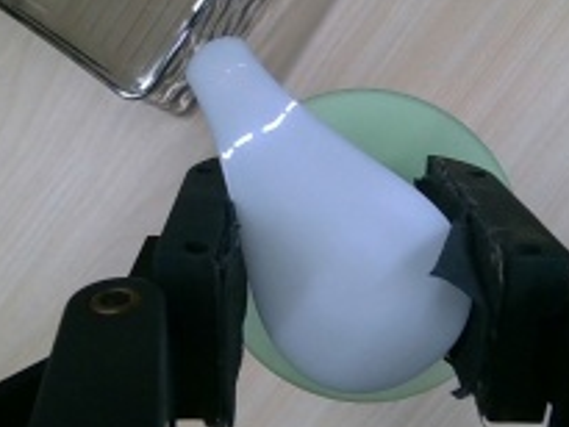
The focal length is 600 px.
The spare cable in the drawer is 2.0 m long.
Q1. How far are the point near <323, 259> and the surface at <481, 253> from each other? A rough figure will do. Tell me briefly.
A1. Around 2 centimetres.

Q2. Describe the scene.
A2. Two black gripper jaws are around a smooth, glossy white object that is narrow at one end and rounded at the other. A round, pale green item lies below it on a light wood-look surface. Part of a shiny metal rack or tray shows at the top left.

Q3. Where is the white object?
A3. Between the black gripper jaws

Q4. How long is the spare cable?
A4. 2.0 m

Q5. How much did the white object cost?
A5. The photo can't show what it cost.

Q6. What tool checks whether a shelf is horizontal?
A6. A spirit level

